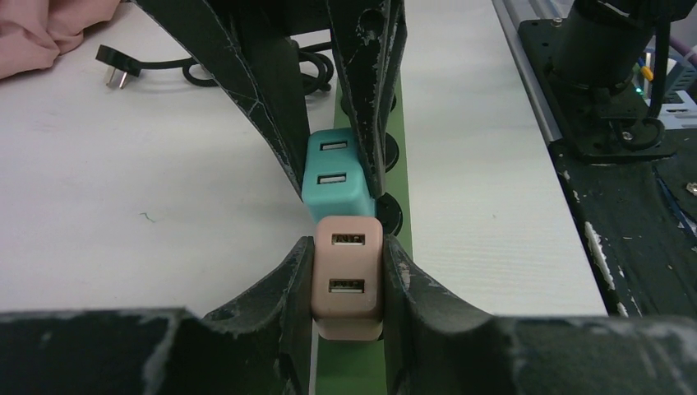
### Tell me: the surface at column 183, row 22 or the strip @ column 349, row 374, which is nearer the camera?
The surface at column 183, row 22.

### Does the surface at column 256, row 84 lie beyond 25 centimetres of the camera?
no

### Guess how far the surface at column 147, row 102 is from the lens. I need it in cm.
Maybe 35.6 centimetres.

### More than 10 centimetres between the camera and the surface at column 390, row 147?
yes

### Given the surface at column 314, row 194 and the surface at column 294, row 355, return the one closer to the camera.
The surface at column 294, row 355 is nearer the lens.

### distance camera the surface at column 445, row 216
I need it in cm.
Roughly 24.9 centimetres.

